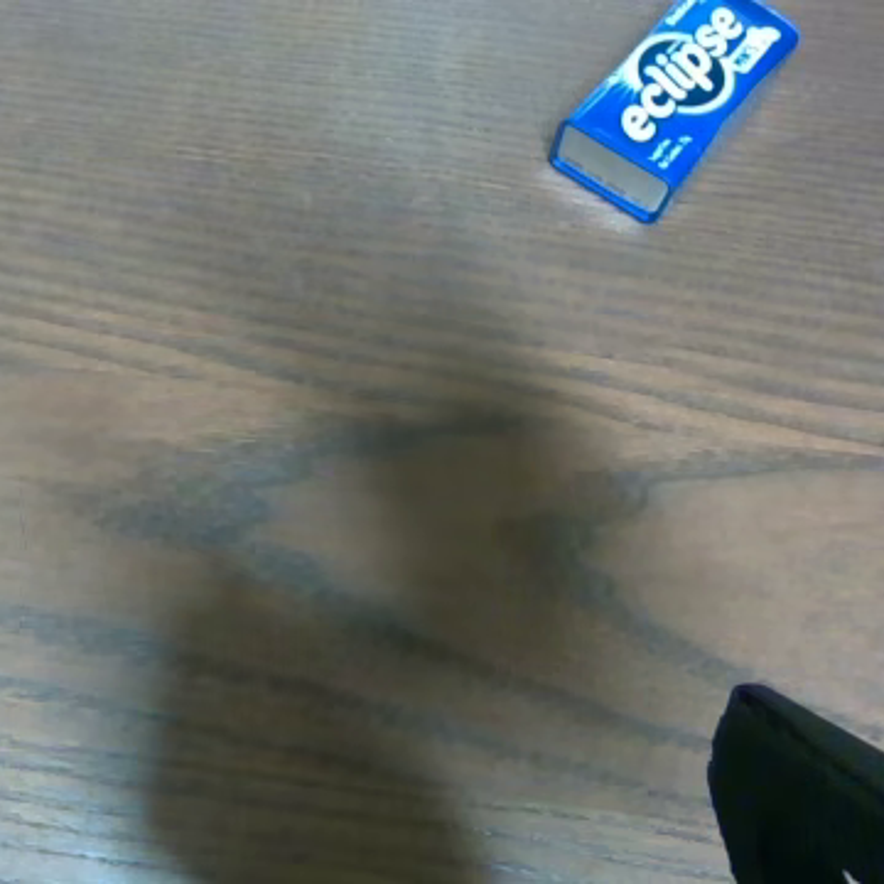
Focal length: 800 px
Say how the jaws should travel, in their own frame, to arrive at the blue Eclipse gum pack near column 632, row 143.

Right 0.083 m, up 0.050 m and forward 0.170 m.

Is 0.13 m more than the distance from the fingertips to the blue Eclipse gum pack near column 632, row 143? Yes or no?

No.

